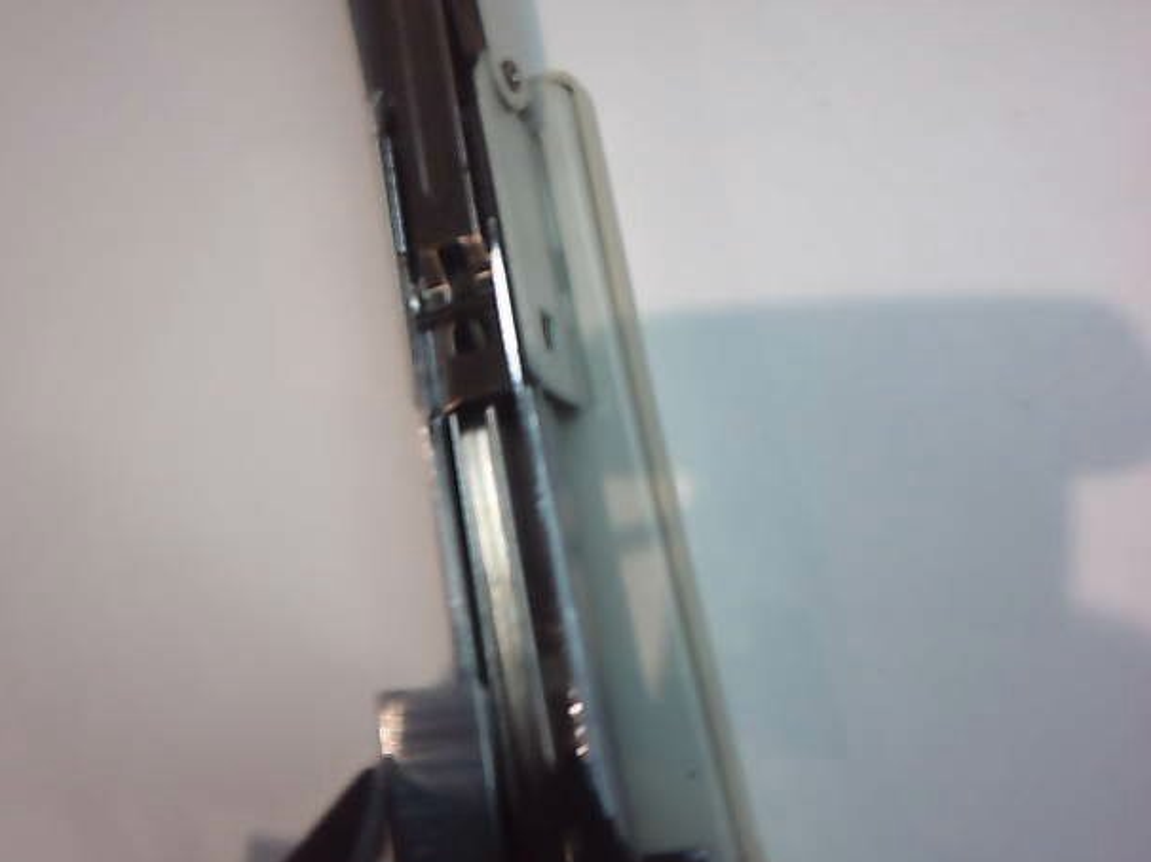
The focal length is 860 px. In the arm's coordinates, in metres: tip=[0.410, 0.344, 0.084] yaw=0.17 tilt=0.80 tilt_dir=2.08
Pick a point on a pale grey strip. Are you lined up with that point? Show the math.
Pale grey strip: at (483, 559)
Spot straight below the gripper: (473, 788)
Error right in the picture ≈ -0.004 m
Error up in the picture ≈ 0.026 m
Picture right, in the arm's axes = (cos(yaw), sin(yaw)) = (cos(0.17), sin(0.17)) = (0.986, 0.169)
Picture up, in the arm's axes = (-sin(yaw), cos(yaw)) = (-0.169, 0.986)
Move = error right × picture right + error up × picture up = -0.004 × (0.986, 0.169) + 0.026 × (-0.169, 0.986) = (-0.008, 0.025) m
Target = tip + move = (0.410, 0.344) + (-0.008, 0.025) = (0.402, 0.369) m
Length of the move = √((-0.008)² + 0.025²) = 0.026 m
Lined up (within 0.02 m)? 0.026 ≥ 0.02, so no
